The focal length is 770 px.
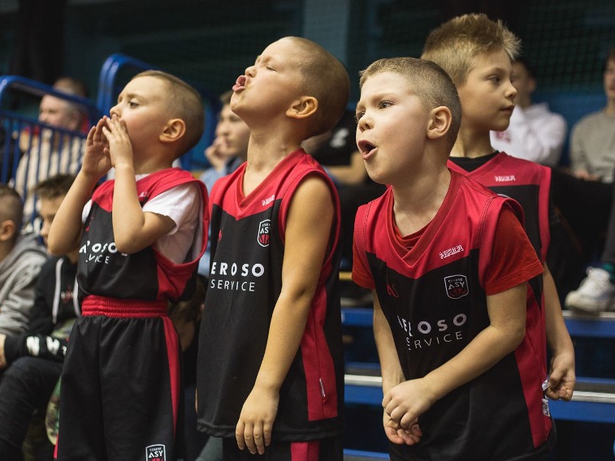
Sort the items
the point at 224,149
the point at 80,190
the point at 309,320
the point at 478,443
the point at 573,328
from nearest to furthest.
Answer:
the point at 478,443 < the point at 309,320 < the point at 80,190 < the point at 573,328 < the point at 224,149

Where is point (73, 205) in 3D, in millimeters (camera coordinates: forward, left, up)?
(2186, 663, 70)

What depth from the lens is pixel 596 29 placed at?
459cm

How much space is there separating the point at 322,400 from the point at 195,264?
0.59 meters

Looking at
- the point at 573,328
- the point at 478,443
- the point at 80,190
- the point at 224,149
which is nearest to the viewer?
the point at 478,443

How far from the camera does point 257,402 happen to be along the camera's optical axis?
5.60 feet

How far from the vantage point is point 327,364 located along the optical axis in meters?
1.80

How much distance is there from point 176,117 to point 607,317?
1831mm

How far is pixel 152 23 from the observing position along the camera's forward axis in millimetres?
6344

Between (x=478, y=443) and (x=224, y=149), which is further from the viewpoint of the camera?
(x=224, y=149)

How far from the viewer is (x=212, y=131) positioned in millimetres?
5010

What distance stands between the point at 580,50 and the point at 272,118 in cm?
324

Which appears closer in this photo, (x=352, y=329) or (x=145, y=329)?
(x=145, y=329)

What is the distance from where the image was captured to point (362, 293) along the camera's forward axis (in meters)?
3.49

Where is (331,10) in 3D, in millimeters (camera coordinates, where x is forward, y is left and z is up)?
(5427, -165, 1542)

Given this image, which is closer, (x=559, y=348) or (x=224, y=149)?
(x=559, y=348)

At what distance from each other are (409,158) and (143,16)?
528 centimetres

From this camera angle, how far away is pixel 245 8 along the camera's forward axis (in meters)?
5.95

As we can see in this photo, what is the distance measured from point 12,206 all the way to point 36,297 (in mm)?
442

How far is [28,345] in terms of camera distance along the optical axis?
8.57ft

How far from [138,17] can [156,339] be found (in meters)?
4.95

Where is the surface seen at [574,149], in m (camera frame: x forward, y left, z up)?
(4.05, -1.40, 0.42)

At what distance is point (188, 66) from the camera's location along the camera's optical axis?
6113 mm
